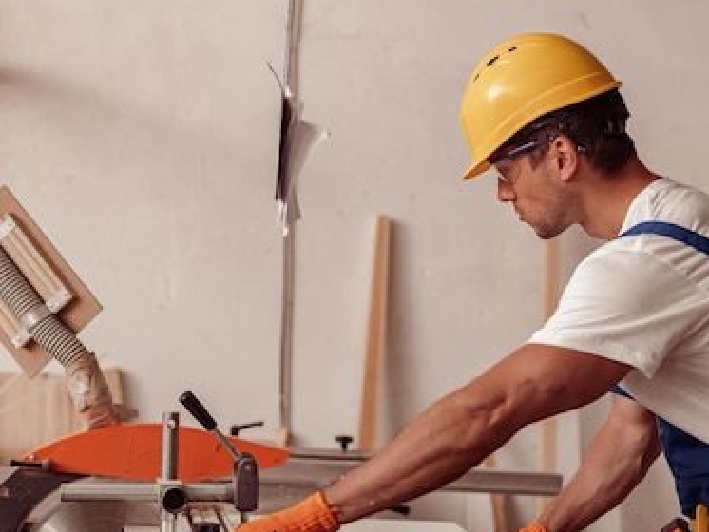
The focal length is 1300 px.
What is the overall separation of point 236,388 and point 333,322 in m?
0.39

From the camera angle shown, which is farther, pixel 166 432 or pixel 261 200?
pixel 261 200

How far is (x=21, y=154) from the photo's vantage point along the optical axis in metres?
4.22

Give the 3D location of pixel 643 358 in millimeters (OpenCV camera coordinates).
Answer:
(360, 115, 1613)

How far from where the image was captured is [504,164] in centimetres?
196

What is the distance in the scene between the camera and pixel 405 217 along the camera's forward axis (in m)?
4.39

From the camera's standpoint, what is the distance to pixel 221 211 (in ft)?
14.1

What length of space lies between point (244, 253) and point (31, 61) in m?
0.92

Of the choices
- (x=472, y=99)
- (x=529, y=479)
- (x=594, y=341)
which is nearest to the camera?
(x=594, y=341)

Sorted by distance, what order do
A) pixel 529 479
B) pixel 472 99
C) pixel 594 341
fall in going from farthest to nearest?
pixel 529 479 → pixel 472 99 → pixel 594 341

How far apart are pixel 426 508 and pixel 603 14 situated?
71.0 inches

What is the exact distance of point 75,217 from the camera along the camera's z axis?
423 cm

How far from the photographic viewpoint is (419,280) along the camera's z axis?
173 inches

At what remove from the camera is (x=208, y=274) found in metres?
4.28

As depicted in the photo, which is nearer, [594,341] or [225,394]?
[594,341]

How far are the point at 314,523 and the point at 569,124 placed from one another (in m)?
0.68

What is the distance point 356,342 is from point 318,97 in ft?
2.72

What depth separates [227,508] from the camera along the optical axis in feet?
8.82

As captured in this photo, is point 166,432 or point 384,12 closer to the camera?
point 166,432

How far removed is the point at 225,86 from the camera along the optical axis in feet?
14.2

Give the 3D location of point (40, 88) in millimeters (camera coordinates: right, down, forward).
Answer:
(-1012, -573, 4239)

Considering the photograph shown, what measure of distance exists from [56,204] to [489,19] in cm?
158

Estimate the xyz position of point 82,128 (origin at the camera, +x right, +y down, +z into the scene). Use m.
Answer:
(-0.88, -0.45, 4.25)
